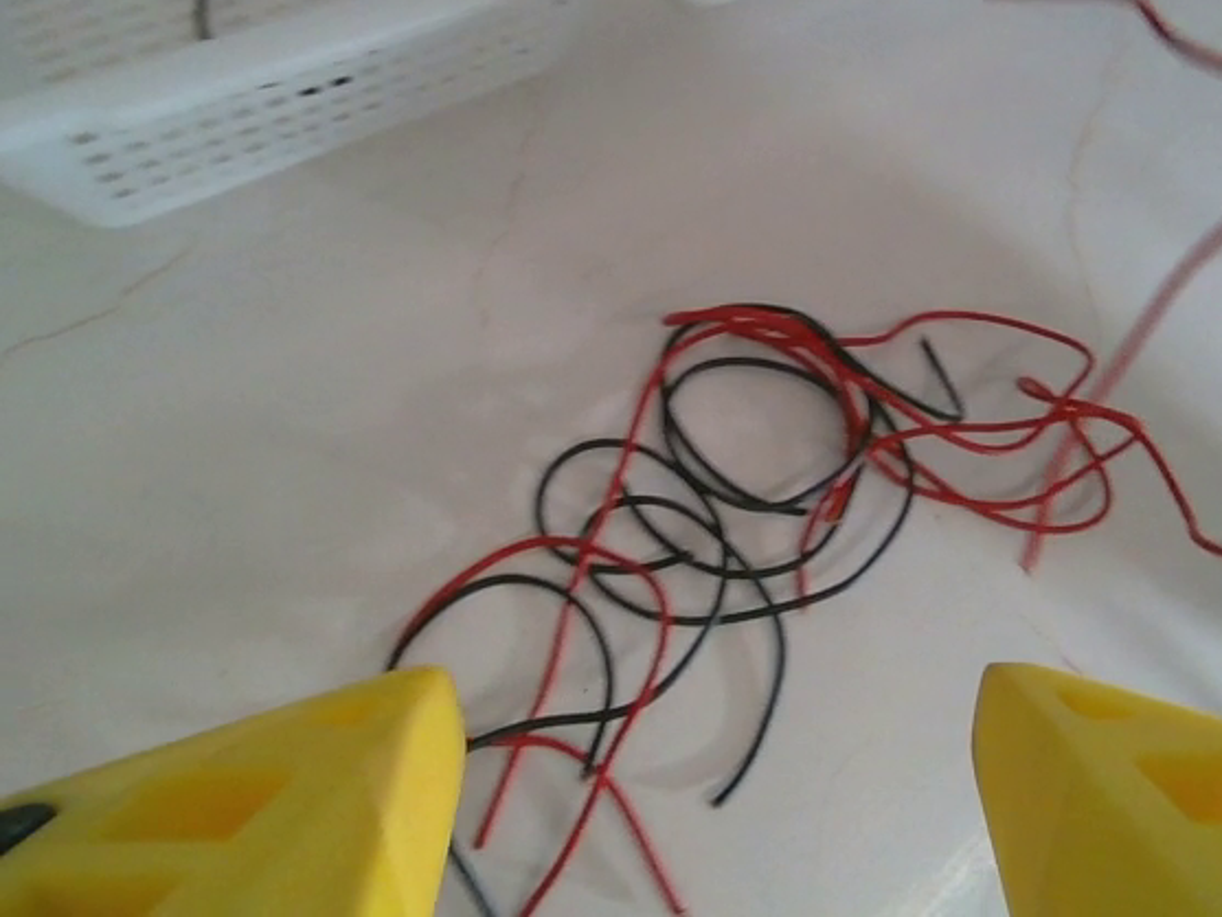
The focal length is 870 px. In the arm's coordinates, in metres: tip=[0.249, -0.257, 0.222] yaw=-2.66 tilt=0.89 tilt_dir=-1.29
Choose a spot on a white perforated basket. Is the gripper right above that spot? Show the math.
White perforated basket: pixel (128, 117)
Spot straight below the gripper: (566, 749)
Offset right in the picture ≈ -0.126 m
Offset up in the picture ≈ 0.144 m
Picture right, in the arm's axes = (cos(yaw), sin(yaw)) = (cos(-2.66), sin(-2.66)) = (-0.886, -0.463)
Picture up, in the arm's axes = (-sin(yaw), cos(yaw)) = (0.463, -0.886)
Move = offset right × picture right + offset up × picture up = -0.126 × (-0.886, -0.463) + 0.144 × (0.463, -0.886) = (0.178, -0.069) m
Goal = tip + move = (0.249, -0.257) + (0.178, -0.069) = (0.427, -0.326) m
Length of the move = √(0.178² + (-0.069)²) = 0.191 m
Lined up (within 0.02 m)? 0.191 ≥ 0.02, so no
